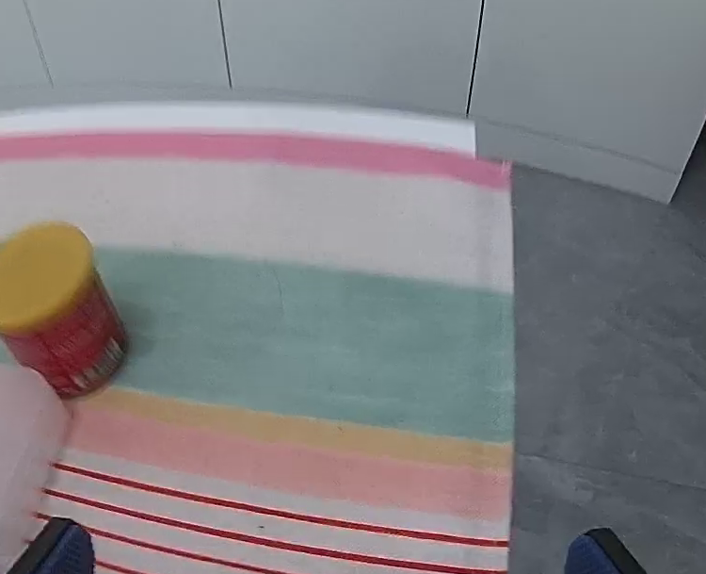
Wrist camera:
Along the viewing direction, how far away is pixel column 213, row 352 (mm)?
260 millimeters
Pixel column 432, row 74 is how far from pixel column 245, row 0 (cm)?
36.3 centimeters
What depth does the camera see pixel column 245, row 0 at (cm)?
95.4 centimeters
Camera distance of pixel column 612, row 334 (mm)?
842 millimeters
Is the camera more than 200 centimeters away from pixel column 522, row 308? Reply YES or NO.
NO
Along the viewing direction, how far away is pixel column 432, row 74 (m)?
0.995 meters
